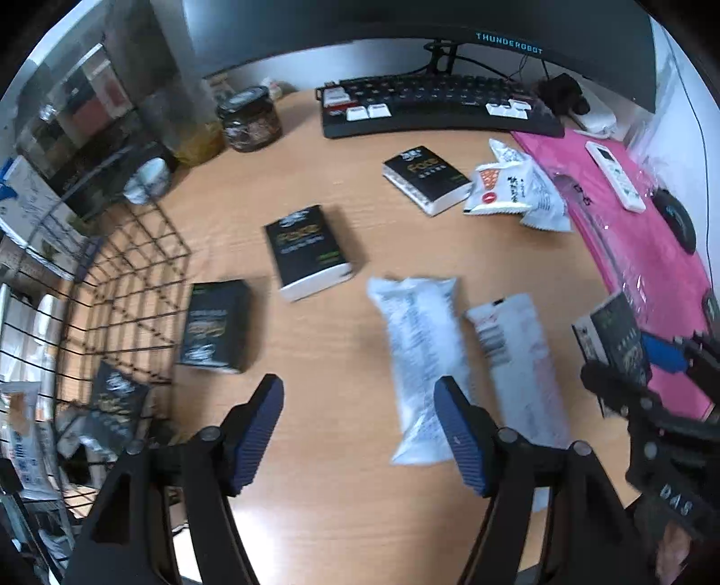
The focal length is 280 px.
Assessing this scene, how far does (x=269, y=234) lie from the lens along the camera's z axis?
0.622 feet

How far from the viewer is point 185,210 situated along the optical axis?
9.61 inches

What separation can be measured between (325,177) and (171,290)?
0.17 metres

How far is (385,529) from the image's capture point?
127 millimetres

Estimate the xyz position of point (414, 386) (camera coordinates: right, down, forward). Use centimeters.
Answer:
(3.1, 4.3, 14.0)

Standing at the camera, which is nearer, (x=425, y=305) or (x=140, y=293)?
(x=425, y=305)

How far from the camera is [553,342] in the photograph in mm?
160

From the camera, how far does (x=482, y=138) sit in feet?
0.81

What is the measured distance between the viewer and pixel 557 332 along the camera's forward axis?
16.2cm

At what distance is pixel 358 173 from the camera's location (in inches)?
9.20

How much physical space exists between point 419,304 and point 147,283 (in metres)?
0.25

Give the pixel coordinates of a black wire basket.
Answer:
(135,287)

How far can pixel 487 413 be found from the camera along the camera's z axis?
8.3 centimetres

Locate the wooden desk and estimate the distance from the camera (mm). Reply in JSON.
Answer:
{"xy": [324, 180], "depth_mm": 235}

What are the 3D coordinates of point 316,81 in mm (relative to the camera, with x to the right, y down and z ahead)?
(-63, -352, 325)

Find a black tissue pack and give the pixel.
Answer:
(114, 404)

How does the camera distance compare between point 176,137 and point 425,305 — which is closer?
point 425,305

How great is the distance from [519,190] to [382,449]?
212 mm

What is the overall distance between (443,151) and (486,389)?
225 millimetres

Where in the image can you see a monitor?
(404,26)

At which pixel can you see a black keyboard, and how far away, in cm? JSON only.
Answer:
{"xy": [432, 104], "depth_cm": 23.9}

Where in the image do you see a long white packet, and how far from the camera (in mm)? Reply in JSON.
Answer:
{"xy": [416, 360], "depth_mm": 144}

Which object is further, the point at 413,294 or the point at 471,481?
the point at 413,294
